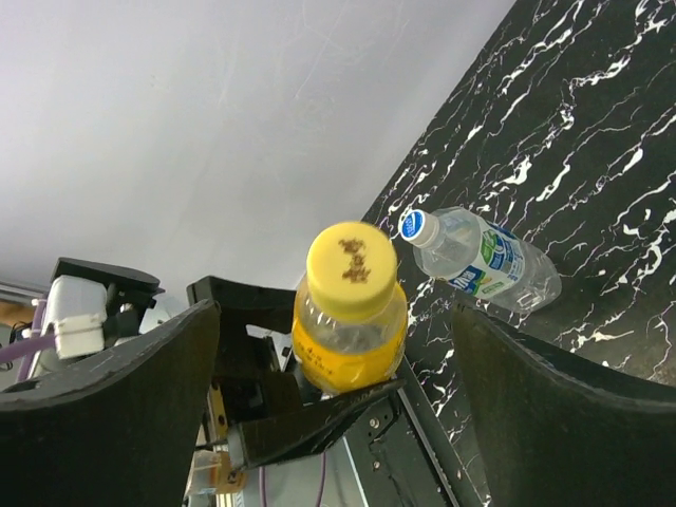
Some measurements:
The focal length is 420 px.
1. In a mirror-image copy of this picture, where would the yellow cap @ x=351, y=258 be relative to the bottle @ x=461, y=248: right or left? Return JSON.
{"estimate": "right"}
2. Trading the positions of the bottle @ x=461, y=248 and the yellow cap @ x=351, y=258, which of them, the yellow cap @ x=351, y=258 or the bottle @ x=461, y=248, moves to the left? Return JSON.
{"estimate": "the bottle"}
